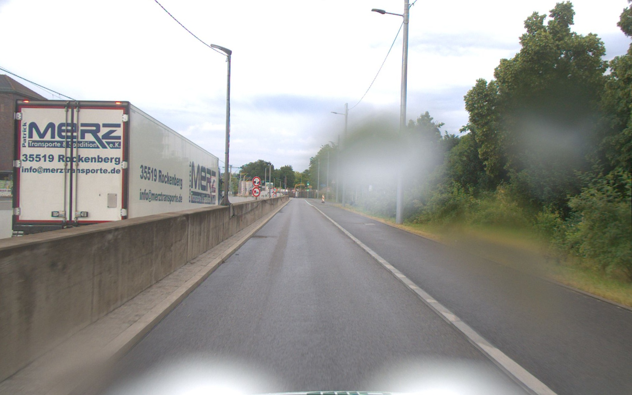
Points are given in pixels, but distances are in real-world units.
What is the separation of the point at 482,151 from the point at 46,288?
75.2 ft

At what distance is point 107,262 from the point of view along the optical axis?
19.4 ft

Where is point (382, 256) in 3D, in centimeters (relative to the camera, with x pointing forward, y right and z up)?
(1211, 139, -136)

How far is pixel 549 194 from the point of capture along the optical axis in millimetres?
18763

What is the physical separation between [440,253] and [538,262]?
225 centimetres

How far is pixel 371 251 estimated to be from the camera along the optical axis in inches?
539

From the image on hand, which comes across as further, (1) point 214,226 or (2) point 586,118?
(2) point 586,118

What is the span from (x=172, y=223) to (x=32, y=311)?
4.71 meters

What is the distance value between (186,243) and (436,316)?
534 cm

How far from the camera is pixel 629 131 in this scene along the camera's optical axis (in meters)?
16.7

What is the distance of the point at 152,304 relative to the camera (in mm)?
6603

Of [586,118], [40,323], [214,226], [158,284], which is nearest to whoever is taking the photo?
[40,323]

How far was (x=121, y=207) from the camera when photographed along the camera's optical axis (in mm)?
11797

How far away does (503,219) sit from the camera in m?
16.3

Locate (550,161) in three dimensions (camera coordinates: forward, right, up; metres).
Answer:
(20.24, 8.74, 1.20)

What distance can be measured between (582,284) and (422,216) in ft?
59.9

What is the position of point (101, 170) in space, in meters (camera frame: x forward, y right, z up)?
(11.63, -4.81, 0.49)

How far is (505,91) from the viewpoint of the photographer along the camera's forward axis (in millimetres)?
24667

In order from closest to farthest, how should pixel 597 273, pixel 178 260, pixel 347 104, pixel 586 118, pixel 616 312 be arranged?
pixel 616 312
pixel 178 260
pixel 597 273
pixel 586 118
pixel 347 104

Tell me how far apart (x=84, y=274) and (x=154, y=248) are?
256 cm

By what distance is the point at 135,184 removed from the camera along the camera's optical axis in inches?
505

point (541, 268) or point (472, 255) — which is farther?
point (472, 255)

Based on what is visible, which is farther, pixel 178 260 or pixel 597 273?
pixel 597 273
